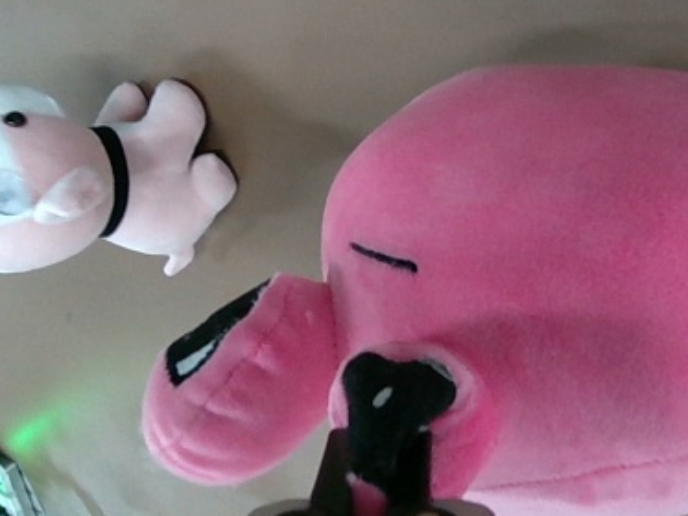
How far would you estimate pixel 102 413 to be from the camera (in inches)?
33.34

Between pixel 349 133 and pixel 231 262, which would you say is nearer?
pixel 349 133

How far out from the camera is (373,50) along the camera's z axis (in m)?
0.40

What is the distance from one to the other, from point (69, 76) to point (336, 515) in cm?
52.6

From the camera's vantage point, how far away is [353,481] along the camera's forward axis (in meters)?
0.14

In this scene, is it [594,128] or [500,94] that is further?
[500,94]

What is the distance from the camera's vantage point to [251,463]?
0.615 feet

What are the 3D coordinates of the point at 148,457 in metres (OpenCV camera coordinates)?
(-0.214, 0.220, 0.837)

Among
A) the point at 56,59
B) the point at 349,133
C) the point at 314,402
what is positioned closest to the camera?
the point at 314,402

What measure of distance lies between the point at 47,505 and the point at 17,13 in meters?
0.79

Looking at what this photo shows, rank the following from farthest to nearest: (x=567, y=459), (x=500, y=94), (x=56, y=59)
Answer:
(x=56, y=59) → (x=500, y=94) → (x=567, y=459)

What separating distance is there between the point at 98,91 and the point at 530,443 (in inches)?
18.96

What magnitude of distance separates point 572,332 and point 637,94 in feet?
0.28

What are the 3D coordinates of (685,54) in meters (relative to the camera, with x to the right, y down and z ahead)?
(0.156, -0.093, 0.306)

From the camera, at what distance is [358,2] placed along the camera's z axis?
0.39 m

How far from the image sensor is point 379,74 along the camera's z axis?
0.41 metres

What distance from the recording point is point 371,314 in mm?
199

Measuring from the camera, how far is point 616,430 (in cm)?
17.4

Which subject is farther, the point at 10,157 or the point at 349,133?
the point at 349,133

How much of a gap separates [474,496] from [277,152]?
340 millimetres

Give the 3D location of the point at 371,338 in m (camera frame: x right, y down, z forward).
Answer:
(0.008, 0.022, 0.197)

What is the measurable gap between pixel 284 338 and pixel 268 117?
0.30 meters

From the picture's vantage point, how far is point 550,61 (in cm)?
34.4
